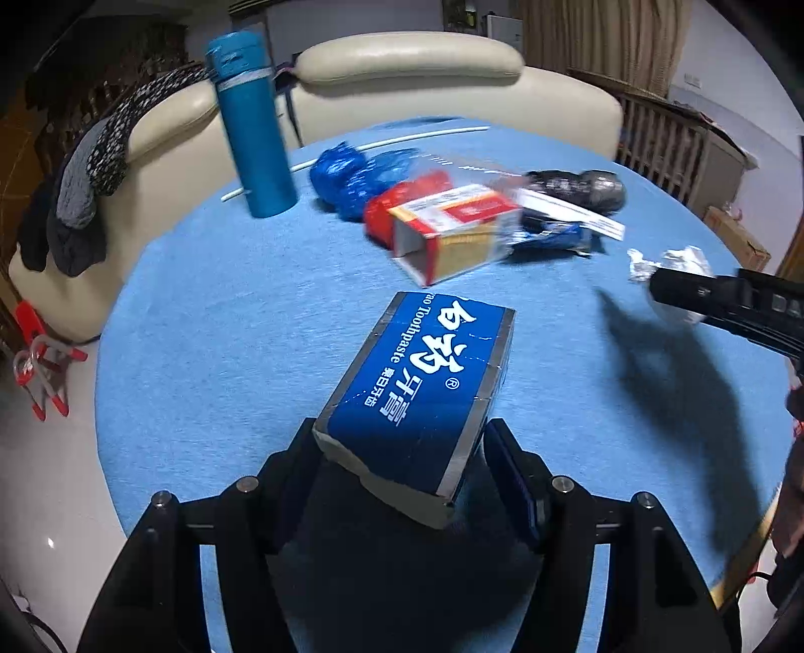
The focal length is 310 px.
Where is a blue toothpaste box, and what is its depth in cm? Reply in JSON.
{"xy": [403, 420], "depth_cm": 9.8}
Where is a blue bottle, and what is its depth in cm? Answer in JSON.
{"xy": [261, 150], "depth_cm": 25.6}
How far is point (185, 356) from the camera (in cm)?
18.6
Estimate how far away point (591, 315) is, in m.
0.19
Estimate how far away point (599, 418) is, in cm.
14.0
